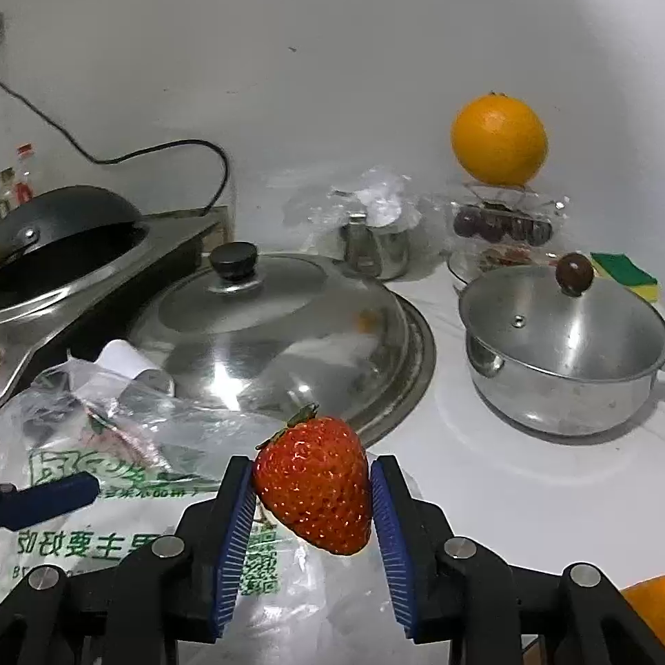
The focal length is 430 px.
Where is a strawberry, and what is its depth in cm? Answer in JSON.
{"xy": [311, 482], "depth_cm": 10.7}
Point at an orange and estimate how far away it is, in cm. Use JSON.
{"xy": [499, 139], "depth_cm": 30.8}
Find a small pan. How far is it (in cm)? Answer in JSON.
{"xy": [568, 354], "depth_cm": 27.7}
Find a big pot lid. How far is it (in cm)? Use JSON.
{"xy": [258, 332], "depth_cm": 31.8}
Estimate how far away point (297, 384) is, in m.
0.302
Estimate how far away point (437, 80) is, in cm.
41.9
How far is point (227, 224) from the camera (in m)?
0.637
